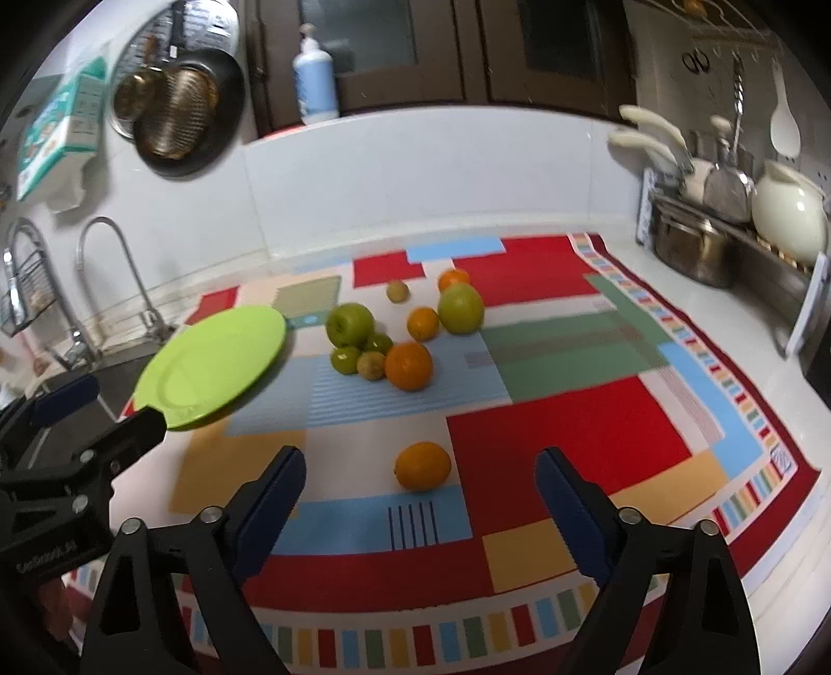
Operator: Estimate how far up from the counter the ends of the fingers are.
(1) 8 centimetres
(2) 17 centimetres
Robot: 1
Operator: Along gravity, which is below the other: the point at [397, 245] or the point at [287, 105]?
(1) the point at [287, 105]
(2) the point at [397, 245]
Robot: 2
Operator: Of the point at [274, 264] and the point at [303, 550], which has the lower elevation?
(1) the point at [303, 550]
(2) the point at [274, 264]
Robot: 1
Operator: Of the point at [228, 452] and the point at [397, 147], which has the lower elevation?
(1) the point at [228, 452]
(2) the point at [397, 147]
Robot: 1
